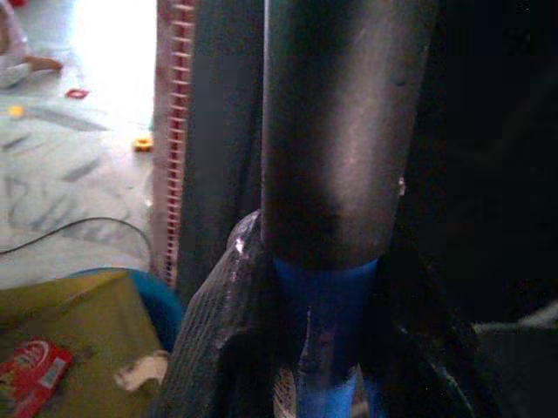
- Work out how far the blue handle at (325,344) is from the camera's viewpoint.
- 7 cm.
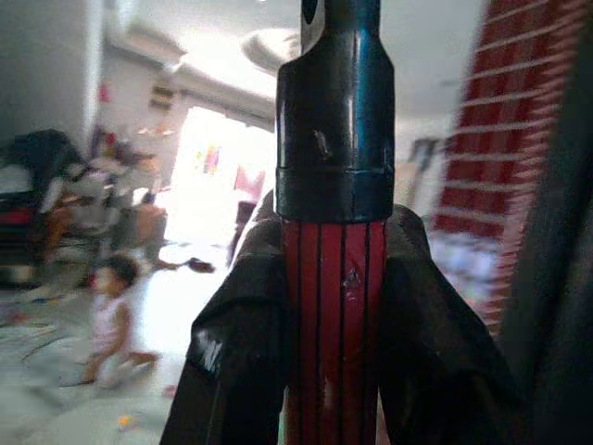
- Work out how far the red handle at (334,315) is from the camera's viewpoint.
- 7 cm.
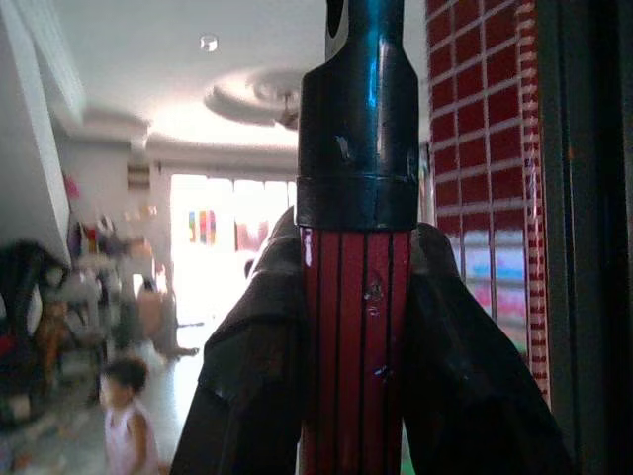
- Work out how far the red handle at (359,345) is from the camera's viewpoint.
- 7 cm.
